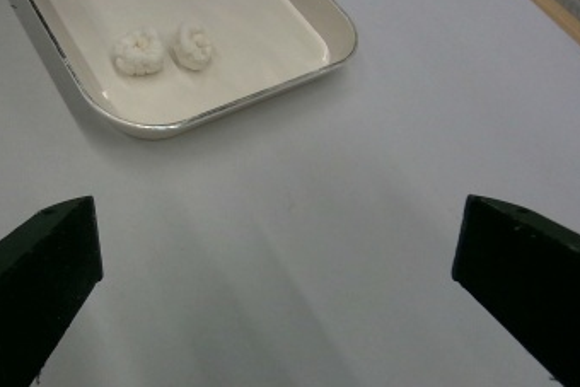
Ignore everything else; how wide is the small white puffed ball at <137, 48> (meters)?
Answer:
I'd put it at 0.022 metres.
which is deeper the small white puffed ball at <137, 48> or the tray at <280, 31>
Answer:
It's the tray.
